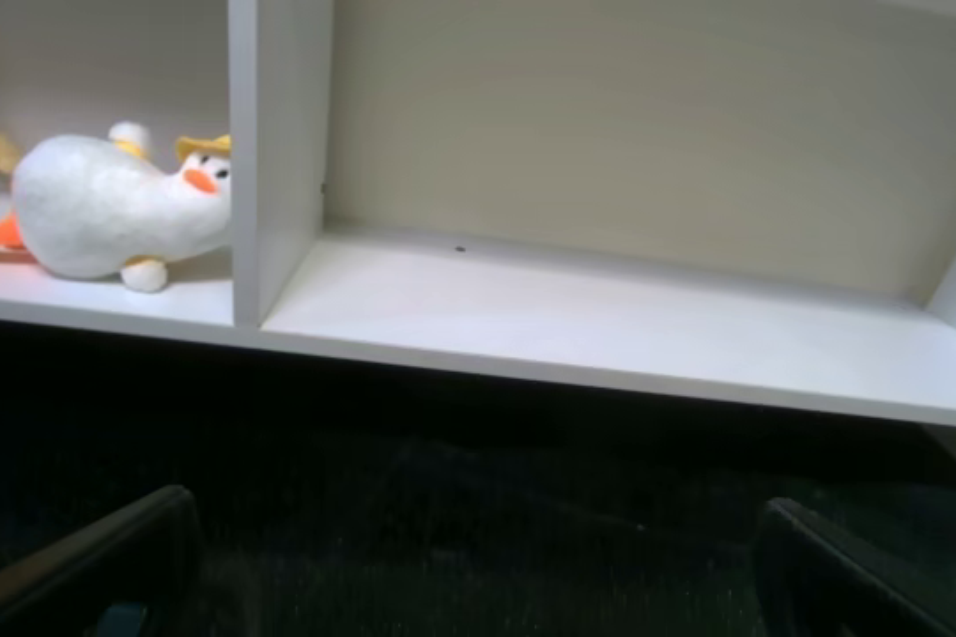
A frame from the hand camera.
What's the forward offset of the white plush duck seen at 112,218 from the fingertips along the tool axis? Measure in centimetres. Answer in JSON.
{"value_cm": 23.0}

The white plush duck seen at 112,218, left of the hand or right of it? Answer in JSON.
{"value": "left"}

